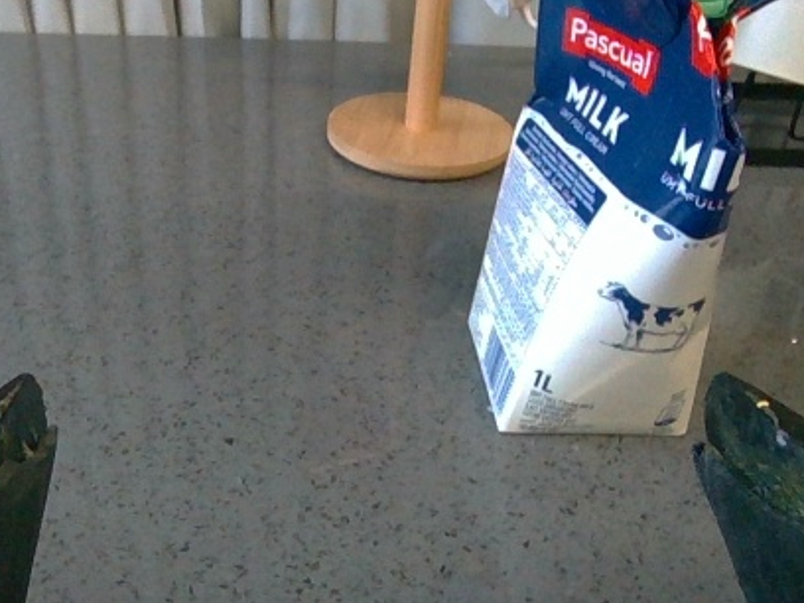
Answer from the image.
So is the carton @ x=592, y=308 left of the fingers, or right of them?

right

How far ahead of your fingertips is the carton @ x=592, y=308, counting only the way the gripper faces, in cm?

about 13 cm

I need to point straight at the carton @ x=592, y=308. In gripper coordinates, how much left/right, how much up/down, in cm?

right by 9 cm, then down by 9 cm

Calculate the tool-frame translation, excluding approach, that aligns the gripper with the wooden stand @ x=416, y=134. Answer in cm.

right by 7 cm, then down by 14 cm

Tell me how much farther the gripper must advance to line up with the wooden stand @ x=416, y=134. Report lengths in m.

about 0.40 m

